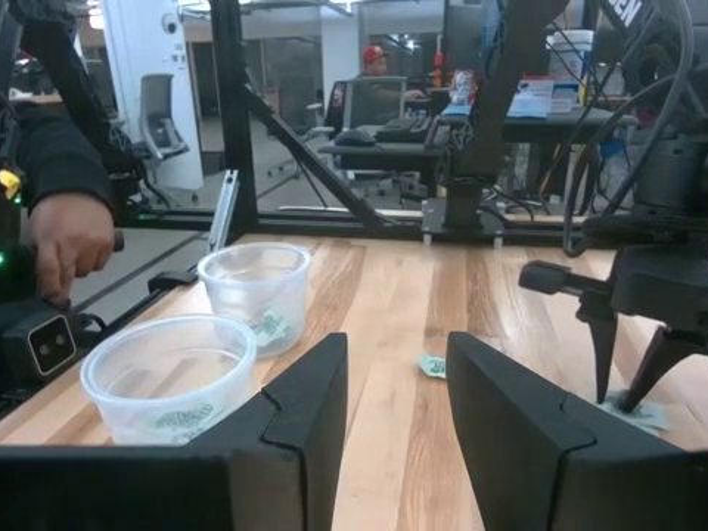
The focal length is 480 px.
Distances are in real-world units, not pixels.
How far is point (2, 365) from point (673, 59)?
0.57 metres

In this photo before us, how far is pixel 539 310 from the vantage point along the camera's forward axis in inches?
20.97

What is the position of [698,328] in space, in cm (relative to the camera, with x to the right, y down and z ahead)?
(21.6, 3.9, 29.9)

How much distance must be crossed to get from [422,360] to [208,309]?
26.0cm

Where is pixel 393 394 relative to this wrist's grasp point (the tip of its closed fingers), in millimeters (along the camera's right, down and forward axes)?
(22, 89, 290)

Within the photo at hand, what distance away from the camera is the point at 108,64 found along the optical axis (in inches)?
142.57

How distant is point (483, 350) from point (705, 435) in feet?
1.18

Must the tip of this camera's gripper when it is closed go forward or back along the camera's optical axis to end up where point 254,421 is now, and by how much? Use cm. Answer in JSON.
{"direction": "back", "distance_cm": 4.4}

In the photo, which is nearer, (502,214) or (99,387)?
(99,387)

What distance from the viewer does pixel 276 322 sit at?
17.29 inches

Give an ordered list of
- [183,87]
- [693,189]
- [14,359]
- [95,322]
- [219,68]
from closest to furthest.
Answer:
[693,189] → [14,359] → [95,322] → [219,68] → [183,87]

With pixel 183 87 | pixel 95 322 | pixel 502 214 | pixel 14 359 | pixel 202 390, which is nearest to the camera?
pixel 202 390

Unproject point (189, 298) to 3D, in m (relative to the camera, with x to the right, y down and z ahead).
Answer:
(-0.201, 0.041, 0.582)

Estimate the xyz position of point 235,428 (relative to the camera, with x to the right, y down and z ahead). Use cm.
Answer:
(-1.6, 2.2, 6.3)

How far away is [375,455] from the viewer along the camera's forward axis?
335 mm

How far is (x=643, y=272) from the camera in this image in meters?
0.31

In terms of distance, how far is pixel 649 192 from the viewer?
1.052 feet

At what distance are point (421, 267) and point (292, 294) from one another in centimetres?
26.7

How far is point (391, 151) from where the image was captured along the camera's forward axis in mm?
1261

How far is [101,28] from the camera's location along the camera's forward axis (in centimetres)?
353.3

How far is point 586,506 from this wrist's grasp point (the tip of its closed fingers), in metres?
0.06

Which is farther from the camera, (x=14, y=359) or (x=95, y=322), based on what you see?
(x=95, y=322)

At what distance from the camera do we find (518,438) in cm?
6.8

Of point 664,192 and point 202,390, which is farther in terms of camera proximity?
point 664,192

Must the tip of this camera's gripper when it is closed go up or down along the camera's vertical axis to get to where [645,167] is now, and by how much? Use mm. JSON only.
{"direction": "up", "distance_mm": 86}

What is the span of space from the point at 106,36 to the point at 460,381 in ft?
13.85

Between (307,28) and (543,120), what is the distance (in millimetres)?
3110
